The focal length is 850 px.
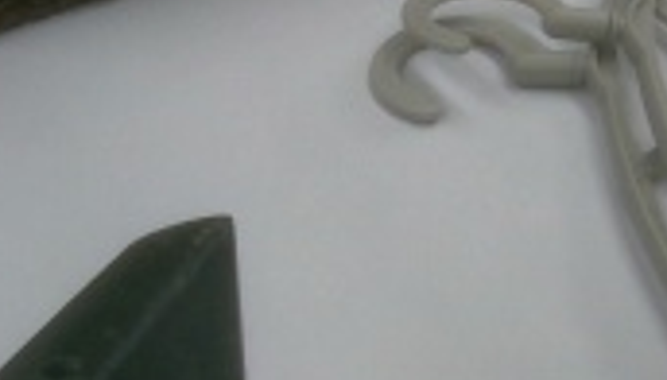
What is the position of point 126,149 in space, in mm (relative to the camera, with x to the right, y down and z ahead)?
(-72, -14, 313)

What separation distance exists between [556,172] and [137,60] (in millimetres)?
173

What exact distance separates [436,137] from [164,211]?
97 millimetres

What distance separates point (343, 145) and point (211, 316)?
215 millimetres

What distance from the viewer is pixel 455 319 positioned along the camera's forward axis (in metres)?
0.25

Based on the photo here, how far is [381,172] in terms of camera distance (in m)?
0.29

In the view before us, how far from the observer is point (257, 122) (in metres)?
0.32

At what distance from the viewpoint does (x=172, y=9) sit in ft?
1.23

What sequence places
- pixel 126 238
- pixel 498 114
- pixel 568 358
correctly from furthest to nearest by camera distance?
pixel 498 114, pixel 126 238, pixel 568 358

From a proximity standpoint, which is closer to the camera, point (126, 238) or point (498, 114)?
point (126, 238)

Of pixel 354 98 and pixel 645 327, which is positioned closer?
pixel 645 327

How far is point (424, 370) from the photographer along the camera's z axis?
23.5 centimetres

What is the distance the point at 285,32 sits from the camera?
0.36m

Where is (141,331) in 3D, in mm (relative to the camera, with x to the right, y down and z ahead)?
(-17, 13, 77)

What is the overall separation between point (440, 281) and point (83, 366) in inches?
7.62

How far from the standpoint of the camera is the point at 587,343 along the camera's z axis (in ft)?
0.77

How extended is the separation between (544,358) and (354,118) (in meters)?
0.12

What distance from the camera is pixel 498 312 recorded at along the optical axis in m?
0.25

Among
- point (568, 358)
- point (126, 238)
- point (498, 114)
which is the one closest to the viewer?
point (568, 358)

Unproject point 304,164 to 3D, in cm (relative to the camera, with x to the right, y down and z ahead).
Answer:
(-0.9, -0.9, 30.0)

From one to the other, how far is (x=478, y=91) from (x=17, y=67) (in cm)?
18.2

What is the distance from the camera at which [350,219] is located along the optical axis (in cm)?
27.9
